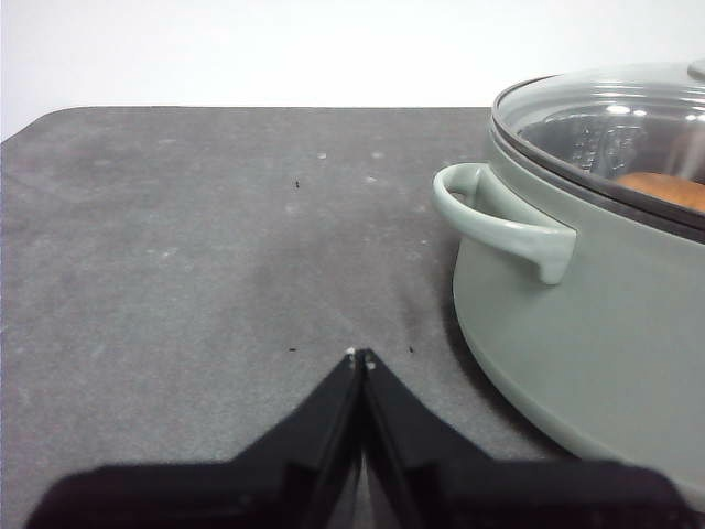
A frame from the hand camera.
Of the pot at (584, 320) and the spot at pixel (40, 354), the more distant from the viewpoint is the spot at pixel (40, 354).
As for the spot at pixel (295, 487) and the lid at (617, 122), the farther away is the lid at (617, 122).
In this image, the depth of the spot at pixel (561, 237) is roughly 18.6 centimeters.
